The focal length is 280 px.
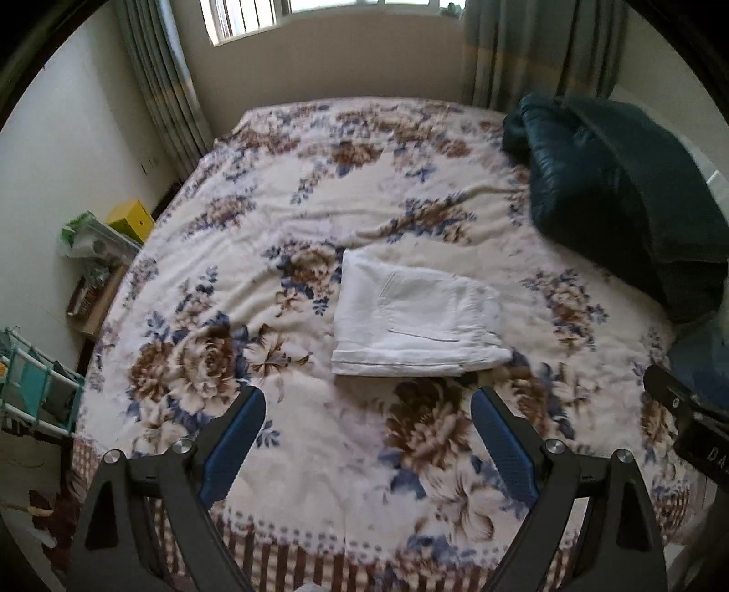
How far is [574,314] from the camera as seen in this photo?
49.7 cm

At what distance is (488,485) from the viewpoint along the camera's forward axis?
355mm

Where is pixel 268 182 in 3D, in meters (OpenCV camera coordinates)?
(-0.288, -0.377, 0.740)

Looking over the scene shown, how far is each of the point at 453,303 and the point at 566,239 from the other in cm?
40.0

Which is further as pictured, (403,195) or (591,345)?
(403,195)

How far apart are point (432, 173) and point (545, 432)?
0.703 meters

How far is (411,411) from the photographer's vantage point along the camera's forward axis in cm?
42.4

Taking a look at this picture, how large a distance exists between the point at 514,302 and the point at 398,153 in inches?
22.67

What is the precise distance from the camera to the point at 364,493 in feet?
1.182

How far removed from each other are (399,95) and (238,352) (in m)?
1.493

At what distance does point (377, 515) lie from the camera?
34.2cm

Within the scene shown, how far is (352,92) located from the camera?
1.206m

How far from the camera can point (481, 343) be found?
0.448 m

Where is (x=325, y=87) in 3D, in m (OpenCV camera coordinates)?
(-0.222, -1.235, 1.190)

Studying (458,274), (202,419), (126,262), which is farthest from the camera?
(126,262)

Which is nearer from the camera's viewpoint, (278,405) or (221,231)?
(278,405)

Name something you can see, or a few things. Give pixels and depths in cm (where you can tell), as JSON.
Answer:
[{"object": "dark teal duvet", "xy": [624, 201]}, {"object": "floral bedspread", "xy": [319, 219], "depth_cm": 64.1}, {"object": "yellow box", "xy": [130, 221]}]

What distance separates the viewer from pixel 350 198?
0.673 m
